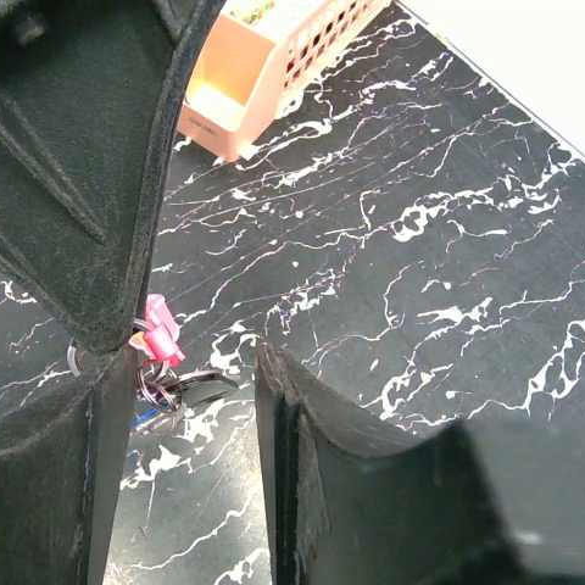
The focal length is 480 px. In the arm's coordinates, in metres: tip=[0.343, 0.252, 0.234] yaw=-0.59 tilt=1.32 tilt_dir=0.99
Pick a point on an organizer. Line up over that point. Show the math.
Organizer: pixel (254, 66)
Spot straight below the gripper: (210, 448)
Gap right in the image ≈ 0.039 m
Gap up in the image ≈ 0.307 m
Image right, in the arm's axes = (cos(yaw), sin(yaw)) = (cos(-0.59), sin(-0.59)) = (0.831, -0.556)
Image up, in the arm's axes = (-sin(yaw), cos(yaw)) = (0.556, 0.831)
Move = gap right × image right + gap up × image up = 0.039 × (0.831, -0.556) + 0.307 × (0.556, 0.831) = (0.203, 0.233) m
Goal = tip + move = (0.343, 0.252) + (0.203, 0.233) = (0.546, 0.485) m
Length of the move = √(0.203² + 0.233²) = 0.309 m
Lined up before moving (within 0.02 m)? 0.309 ≥ 0.02, so no
